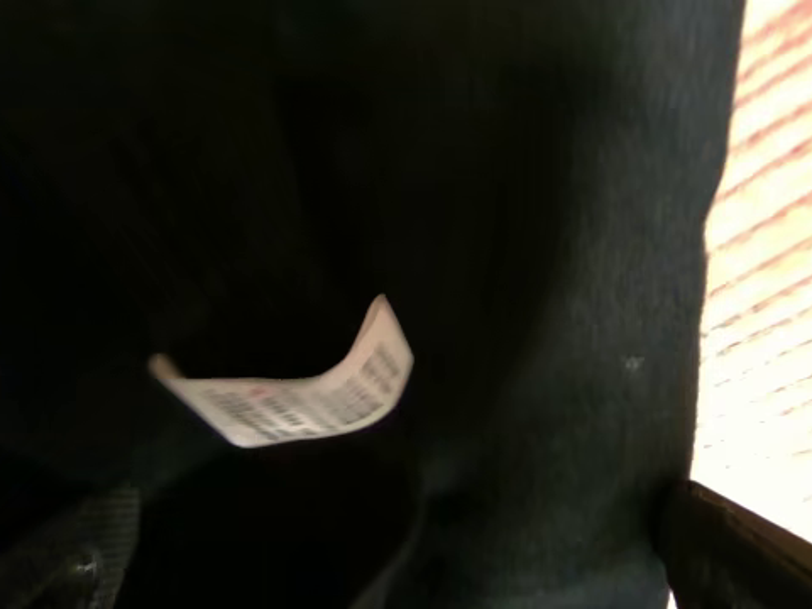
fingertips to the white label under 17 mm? No
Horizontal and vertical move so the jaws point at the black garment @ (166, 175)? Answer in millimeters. left: 43; up: 49
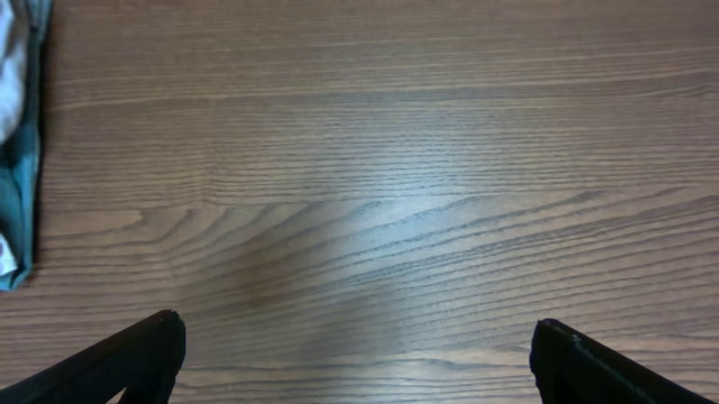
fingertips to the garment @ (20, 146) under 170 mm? No
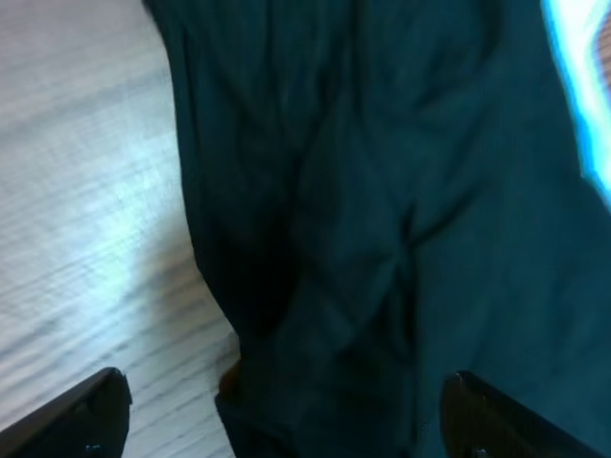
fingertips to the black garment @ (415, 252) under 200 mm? Yes
